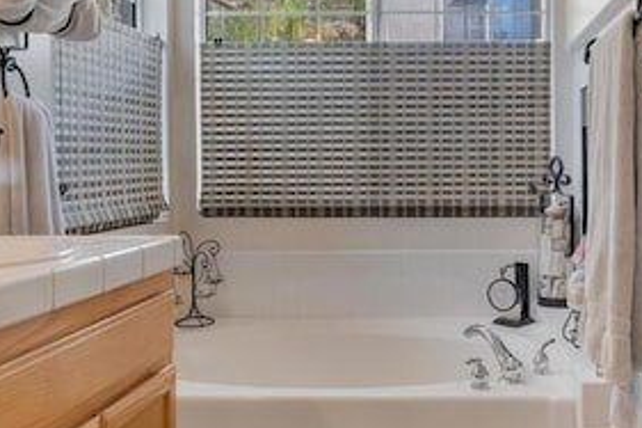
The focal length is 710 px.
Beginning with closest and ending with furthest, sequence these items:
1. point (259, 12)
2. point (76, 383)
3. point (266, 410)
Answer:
point (76, 383) < point (266, 410) < point (259, 12)

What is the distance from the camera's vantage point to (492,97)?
306cm

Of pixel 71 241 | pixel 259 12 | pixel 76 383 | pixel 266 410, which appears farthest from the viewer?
pixel 259 12

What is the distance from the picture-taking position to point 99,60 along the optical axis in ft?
8.98

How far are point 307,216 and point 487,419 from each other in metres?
1.44

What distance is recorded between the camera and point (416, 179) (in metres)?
3.13

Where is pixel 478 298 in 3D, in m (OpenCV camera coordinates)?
(0.69, 0.37, 3.07)

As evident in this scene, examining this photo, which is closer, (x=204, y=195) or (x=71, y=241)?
(x=71, y=241)

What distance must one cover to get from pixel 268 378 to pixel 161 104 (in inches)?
50.0

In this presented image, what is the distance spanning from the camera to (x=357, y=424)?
6.96 ft

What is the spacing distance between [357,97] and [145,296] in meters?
1.87

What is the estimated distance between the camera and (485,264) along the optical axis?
3057mm

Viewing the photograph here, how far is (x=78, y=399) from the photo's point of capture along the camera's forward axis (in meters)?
1.25

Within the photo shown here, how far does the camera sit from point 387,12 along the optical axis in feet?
10.4

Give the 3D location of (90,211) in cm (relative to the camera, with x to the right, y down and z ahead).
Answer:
(-78, -2, 270)

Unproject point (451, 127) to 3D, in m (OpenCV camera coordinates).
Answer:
(0.58, -0.39, 3.09)

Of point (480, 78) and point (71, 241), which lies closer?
point (71, 241)

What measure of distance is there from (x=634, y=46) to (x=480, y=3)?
1.89 m

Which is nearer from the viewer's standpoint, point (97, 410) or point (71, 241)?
point (97, 410)

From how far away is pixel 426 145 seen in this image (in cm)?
312

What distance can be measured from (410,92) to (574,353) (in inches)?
54.0

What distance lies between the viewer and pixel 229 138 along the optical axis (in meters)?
3.30

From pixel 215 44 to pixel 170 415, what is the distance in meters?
2.08
